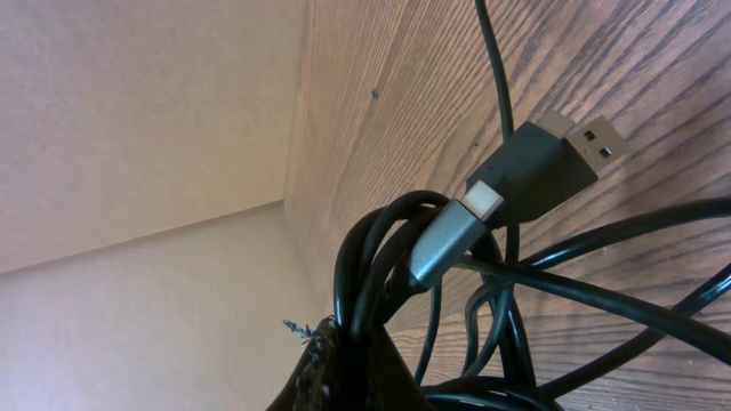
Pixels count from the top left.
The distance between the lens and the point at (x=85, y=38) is 363 mm.
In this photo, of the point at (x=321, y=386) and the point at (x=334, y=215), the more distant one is the point at (x=334, y=215).
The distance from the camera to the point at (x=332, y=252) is 658 mm.
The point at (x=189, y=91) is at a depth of 482 mm.
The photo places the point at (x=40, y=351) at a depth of 748 mm.
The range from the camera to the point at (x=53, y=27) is 343 mm.
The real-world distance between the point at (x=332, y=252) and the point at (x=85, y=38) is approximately 447 mm.
